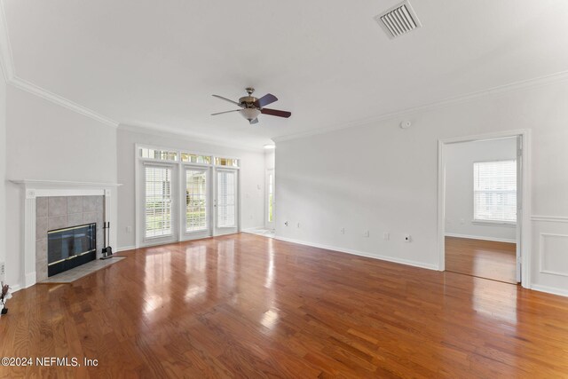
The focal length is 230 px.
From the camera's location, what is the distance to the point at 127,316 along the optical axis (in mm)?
2406

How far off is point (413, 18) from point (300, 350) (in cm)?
288

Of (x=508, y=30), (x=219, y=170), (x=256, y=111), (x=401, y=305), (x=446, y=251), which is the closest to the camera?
(x=508, y=30)

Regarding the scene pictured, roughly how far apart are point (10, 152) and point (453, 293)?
595cm

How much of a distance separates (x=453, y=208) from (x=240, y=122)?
6.33 metres

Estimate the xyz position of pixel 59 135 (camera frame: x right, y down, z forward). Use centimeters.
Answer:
(-348, -84, 358)

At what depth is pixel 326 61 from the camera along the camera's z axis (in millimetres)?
2523

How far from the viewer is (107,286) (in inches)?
124

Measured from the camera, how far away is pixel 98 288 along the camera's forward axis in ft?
10.1

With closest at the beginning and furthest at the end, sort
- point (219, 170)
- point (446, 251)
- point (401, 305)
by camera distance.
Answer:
point (401, 305), point (446, 251), point (219, 170)

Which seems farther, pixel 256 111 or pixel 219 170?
pixel 219 170

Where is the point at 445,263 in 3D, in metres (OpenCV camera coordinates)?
(2.88, 1.32, 4.12)

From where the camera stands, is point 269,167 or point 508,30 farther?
point 269,167

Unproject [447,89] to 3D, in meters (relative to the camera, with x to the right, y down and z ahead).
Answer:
(2.29, -1.40, 3.23)

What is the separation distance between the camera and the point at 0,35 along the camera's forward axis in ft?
6.76

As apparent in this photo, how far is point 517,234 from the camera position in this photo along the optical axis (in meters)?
3.23

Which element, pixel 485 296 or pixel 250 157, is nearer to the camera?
pixel 485 296

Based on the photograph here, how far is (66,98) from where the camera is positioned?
3490 millimetres

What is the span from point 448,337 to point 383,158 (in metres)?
3.04

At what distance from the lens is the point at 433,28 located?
6.61 ft

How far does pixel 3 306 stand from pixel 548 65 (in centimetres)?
664

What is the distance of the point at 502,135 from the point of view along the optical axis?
324cm

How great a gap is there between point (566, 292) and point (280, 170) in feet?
17.1
